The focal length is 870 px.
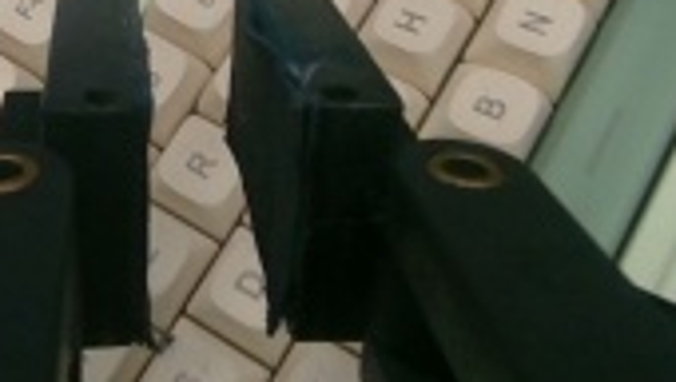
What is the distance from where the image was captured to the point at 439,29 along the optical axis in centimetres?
16.1

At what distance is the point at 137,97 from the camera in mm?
82

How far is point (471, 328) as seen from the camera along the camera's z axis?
68 millimetres

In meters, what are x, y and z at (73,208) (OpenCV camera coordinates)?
(-0.023, 0.002, 0.072)

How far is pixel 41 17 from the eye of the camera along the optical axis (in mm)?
157

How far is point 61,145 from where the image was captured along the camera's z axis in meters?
0.079

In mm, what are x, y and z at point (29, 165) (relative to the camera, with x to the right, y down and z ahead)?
(-28, -2, 74)

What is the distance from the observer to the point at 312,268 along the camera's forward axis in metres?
0.091

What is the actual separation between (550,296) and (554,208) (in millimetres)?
12

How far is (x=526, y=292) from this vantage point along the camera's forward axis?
0.228 ft

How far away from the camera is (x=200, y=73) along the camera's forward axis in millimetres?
159

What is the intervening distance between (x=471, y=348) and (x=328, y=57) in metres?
0.036

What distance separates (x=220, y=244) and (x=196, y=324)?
0.59 inches

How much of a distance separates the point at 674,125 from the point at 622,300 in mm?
98

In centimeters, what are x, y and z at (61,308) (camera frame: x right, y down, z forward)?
(-2.0, 0.9, 6.1)

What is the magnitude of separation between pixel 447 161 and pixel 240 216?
0.245ft

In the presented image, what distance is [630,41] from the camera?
0.531 feet
